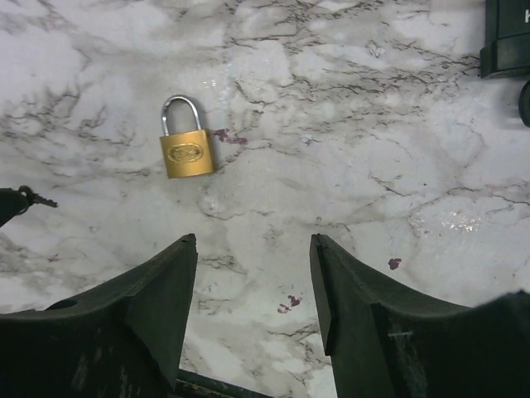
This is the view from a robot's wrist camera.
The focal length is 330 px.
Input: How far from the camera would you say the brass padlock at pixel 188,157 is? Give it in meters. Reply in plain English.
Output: From the viewpoint of this photo, the brass padlock at pixel 188,157 is 0.230 meters away.
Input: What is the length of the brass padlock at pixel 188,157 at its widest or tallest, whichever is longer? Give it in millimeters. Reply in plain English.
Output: The object referred to as the brass padlock at pixel 188,157 is roughly 58 millimeters long.
